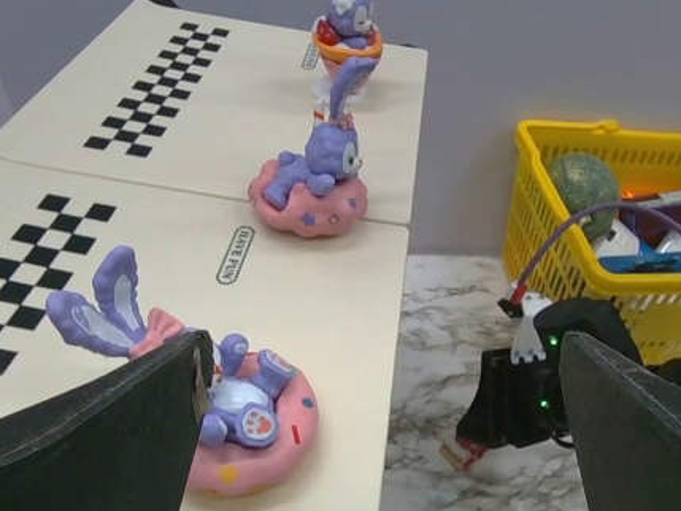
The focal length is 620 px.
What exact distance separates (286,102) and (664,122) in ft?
2.17

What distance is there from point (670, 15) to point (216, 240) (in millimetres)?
704

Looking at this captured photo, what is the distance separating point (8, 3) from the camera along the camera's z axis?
702 mm

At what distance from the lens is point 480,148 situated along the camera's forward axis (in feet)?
2.86

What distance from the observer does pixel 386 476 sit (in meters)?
0.70

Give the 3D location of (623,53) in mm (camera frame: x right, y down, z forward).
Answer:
(372, -267, 785)

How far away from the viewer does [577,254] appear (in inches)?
26.17

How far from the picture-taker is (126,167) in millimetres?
379

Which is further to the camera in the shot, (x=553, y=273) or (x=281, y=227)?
(x=553, y=273)

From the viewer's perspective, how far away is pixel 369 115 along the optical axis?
43.9 centimetres

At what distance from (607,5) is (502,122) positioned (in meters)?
0.20

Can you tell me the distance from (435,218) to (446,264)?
75 mm

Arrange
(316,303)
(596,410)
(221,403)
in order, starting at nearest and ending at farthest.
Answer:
1. (596,410)
2. (221,403)
3. (316,303)

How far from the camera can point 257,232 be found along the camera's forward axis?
1.133 ft

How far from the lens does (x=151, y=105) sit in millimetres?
430

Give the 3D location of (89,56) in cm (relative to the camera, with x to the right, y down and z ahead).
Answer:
(-17.7, -14.1, 46.5)

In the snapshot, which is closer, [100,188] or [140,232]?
[140,232]

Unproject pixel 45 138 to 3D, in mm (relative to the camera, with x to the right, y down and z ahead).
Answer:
(-174, -69, 391)

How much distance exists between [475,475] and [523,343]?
0.21 metres

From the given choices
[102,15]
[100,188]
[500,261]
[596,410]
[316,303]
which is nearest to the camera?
[596,410]

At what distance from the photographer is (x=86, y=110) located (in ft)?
1.37

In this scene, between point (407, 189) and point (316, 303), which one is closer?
point (316, 303)

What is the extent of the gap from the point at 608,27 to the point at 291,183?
0.62 meters
